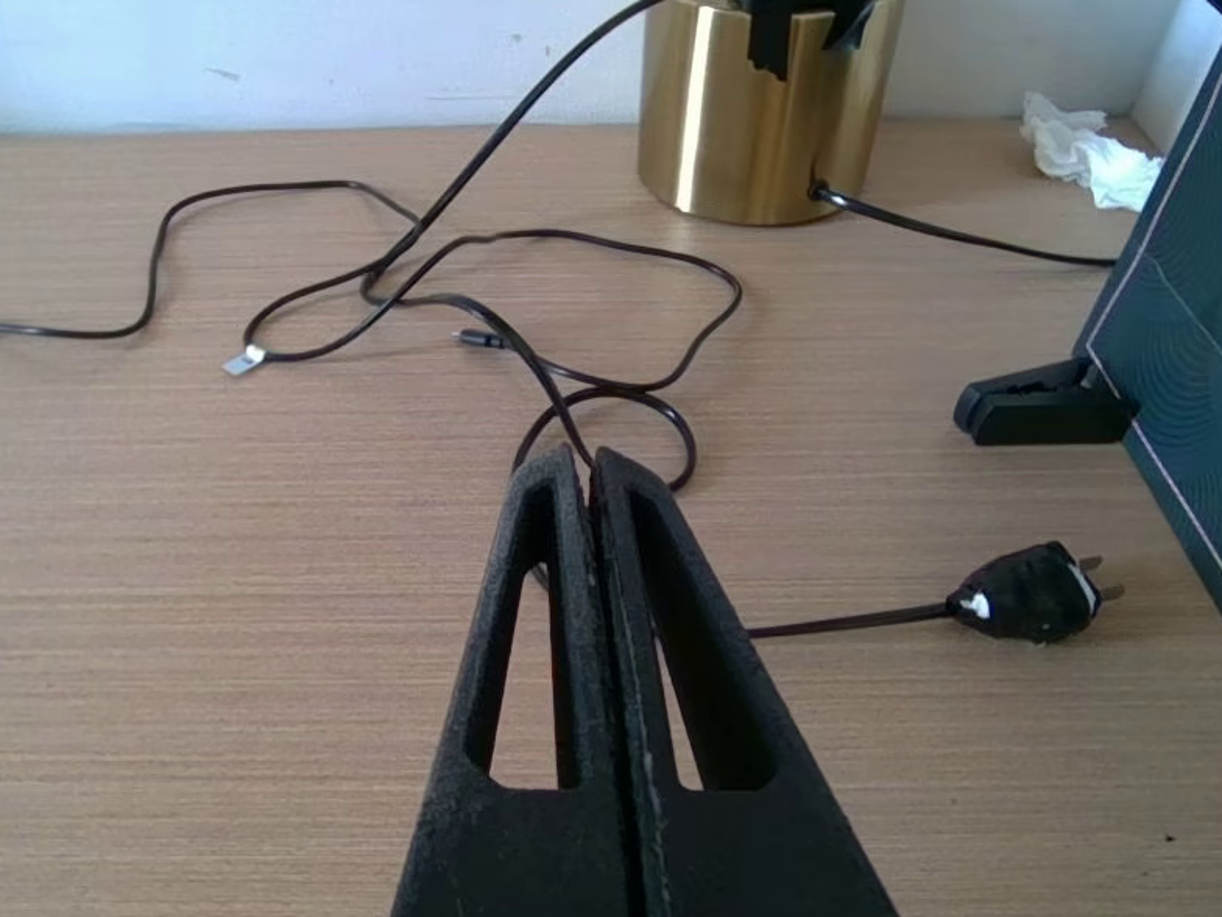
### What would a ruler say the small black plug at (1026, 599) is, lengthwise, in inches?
1.9

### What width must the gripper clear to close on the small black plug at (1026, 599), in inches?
1.3

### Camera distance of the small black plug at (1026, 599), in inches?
13.2

